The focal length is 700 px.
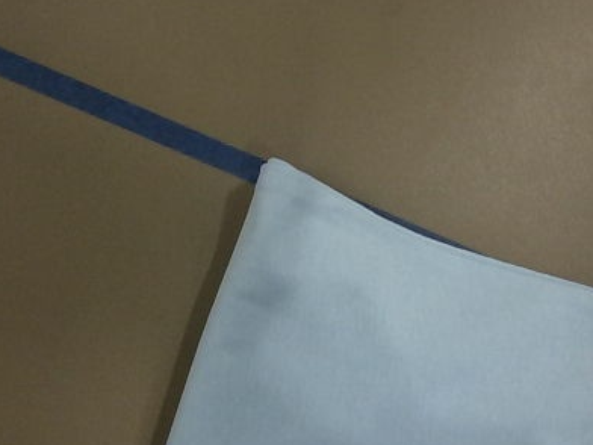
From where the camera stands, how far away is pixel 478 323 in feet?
0.837

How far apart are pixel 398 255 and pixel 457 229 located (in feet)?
0.099

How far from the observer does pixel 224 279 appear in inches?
9.60

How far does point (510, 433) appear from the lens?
25.0cm

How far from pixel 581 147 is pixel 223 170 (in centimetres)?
14.7

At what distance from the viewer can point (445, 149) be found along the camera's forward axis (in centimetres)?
27.7

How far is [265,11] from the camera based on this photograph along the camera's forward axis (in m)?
0.276

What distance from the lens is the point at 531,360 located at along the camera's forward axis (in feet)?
0.841

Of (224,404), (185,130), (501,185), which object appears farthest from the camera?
(501,185)

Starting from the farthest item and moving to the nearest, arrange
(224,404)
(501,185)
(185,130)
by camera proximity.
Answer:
(501,185) > (185,130) > (224,404)

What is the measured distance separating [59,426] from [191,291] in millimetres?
61

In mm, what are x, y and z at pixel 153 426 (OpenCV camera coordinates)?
(-48, 68, 236)

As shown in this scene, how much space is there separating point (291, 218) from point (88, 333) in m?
0.080

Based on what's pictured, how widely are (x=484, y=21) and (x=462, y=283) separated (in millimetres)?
113

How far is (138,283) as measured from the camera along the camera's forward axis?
9.63 inches

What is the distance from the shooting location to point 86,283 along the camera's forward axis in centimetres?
24.2

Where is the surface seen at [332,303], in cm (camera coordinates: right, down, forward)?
(1.2, 2.8, 24.5)

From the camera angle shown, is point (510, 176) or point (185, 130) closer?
point (185, 130)

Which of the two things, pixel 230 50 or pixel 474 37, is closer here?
pixel 230 50

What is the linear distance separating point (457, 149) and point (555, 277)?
0.201 feet

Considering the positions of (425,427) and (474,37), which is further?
(474,37)

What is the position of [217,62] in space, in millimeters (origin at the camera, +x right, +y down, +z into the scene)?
(-30, -61, 267)

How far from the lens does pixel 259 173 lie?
0.256 meters
